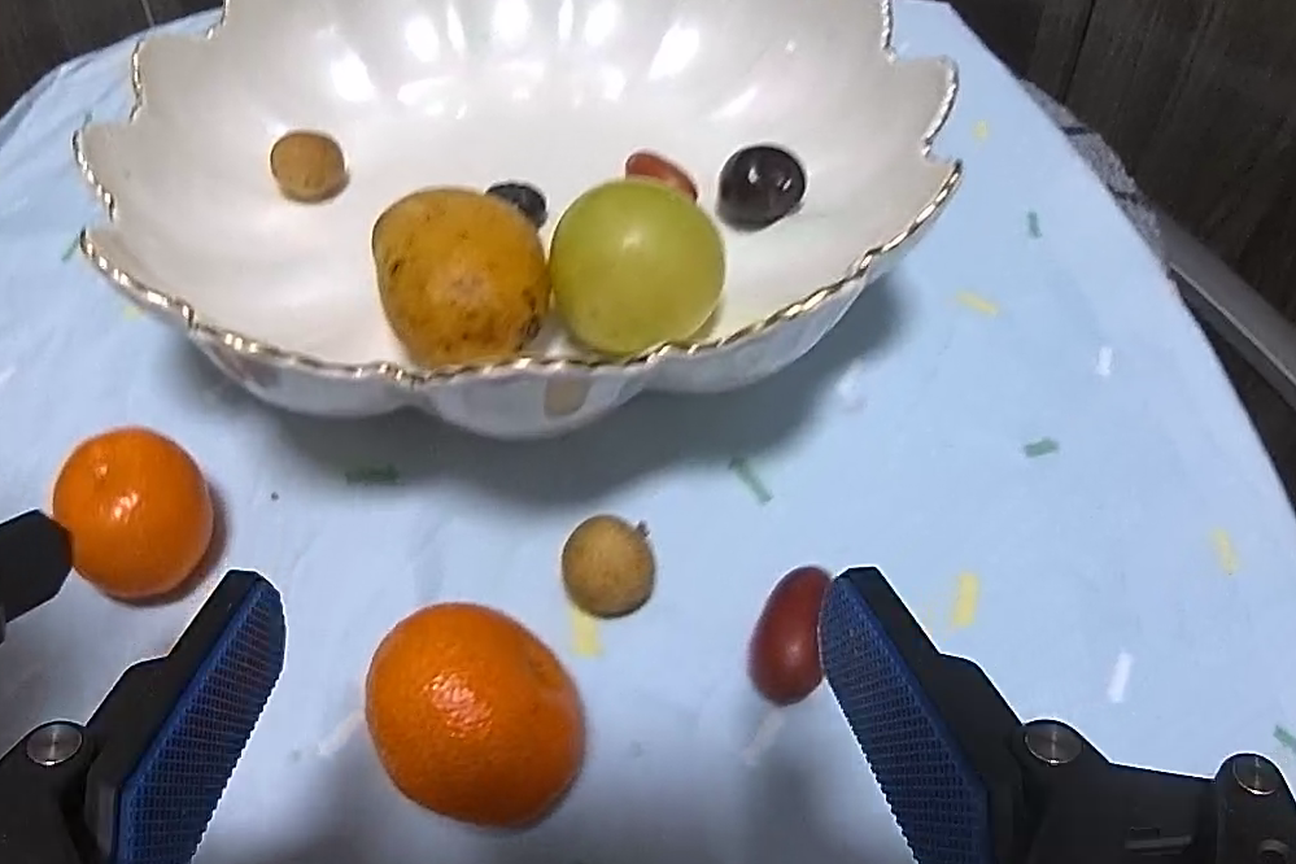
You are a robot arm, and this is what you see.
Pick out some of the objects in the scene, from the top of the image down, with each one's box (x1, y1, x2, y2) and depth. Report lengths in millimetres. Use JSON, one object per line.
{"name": "small brown longan", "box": [270, 130, 348, 202], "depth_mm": 273}
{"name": "dark purple grape", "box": [717, 144, 807, 230], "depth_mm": 247}
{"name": "green round fruit", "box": [550, 178, 725, 355], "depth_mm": 201}
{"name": "yellow brown fruit", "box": [372, 188, 550, 367], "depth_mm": 203}
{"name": "small brown longan", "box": [560, 515, 655, 618], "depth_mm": 176}

